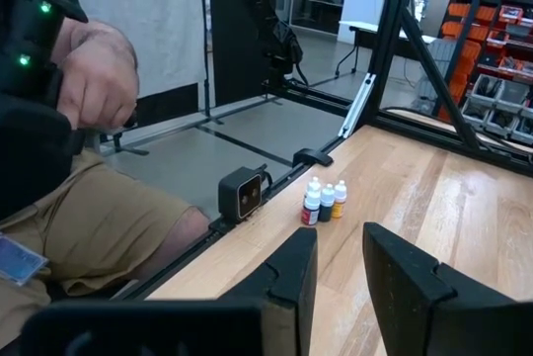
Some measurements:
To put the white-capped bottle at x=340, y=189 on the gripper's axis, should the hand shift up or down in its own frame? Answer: down
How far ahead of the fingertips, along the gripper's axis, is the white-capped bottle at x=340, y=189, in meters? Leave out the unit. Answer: 0.261
